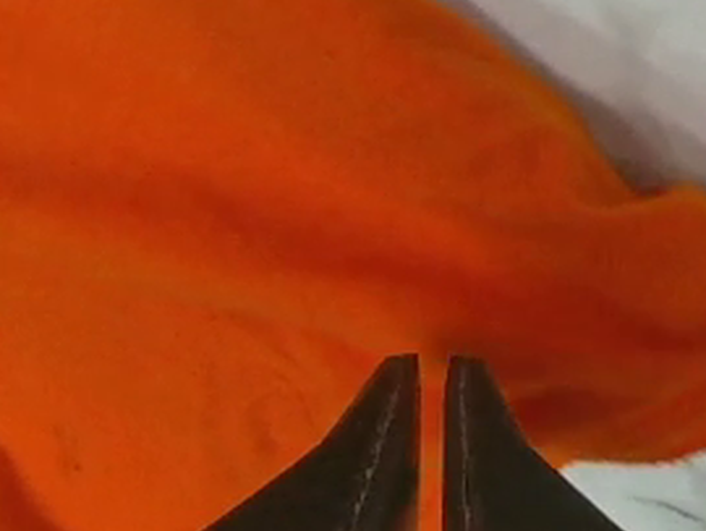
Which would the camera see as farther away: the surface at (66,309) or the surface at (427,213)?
The surface at (66,309)

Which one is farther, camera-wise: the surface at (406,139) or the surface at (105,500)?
The surface at (105,500)

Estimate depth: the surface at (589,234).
0.17 m

